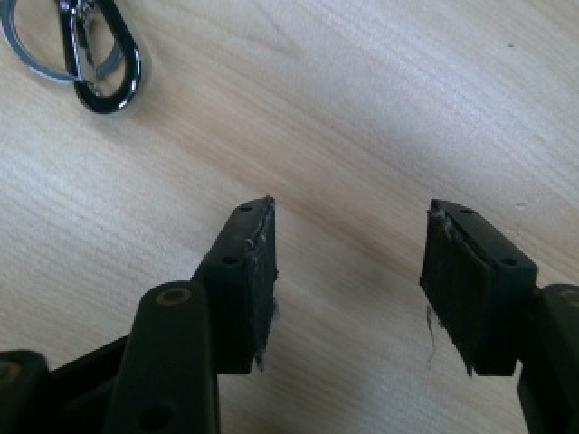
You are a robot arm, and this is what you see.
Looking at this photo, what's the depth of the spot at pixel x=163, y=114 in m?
approx. 0.119 metres
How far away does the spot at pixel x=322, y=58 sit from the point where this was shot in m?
approx. 0.118 metres
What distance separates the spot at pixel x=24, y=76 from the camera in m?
approx. 0.118 metres
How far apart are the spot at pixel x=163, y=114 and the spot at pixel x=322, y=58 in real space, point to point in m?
approx. 0.050 metres
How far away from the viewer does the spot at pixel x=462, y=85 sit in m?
approx. 0.118 metres
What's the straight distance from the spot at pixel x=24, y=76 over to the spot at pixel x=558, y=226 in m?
approx. 0.169 metres
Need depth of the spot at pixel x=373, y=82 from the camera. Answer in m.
approx. 0.118 metres
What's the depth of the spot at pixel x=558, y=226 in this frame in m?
approx. 0.121 metres
